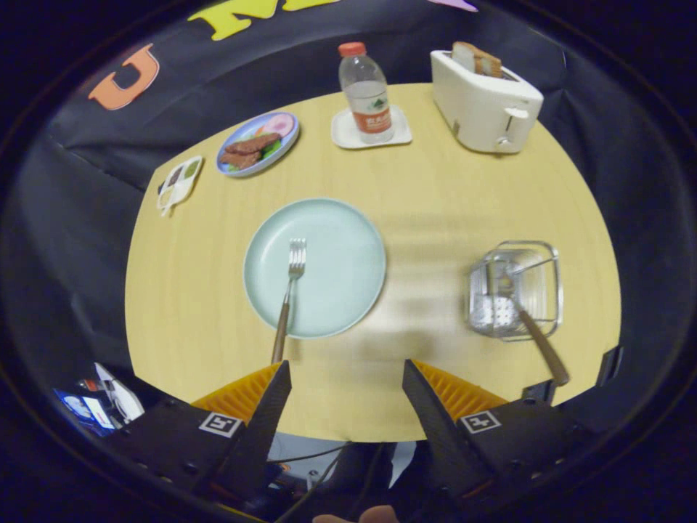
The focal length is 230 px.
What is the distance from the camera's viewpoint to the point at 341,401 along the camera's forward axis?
9.94 inches

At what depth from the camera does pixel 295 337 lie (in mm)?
273

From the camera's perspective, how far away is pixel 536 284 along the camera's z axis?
0.774 ft

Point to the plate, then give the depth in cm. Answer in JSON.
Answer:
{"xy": [340, 247], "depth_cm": 31.1}

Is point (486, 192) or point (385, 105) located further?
point (486, 192)

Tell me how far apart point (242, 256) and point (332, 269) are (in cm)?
16.1

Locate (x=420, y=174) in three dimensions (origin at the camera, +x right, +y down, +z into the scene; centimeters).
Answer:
(10.9, -15.3, 32.4)

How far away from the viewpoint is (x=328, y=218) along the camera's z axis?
327mm

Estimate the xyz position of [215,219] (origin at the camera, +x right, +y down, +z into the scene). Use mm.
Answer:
(-256, -96, 394)

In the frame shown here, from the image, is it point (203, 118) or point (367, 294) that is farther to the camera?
point (203, 118)

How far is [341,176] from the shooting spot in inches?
13.91

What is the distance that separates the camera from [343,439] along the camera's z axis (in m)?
0.231

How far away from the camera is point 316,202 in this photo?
32.2cm

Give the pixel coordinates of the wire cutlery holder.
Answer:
[516,290]

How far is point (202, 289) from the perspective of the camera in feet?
1.168

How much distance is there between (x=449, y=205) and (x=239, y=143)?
0.434 m

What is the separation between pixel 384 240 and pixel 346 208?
7.1 cm

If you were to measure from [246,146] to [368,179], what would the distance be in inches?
10.87

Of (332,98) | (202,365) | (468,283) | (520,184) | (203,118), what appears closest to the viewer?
(468,283)
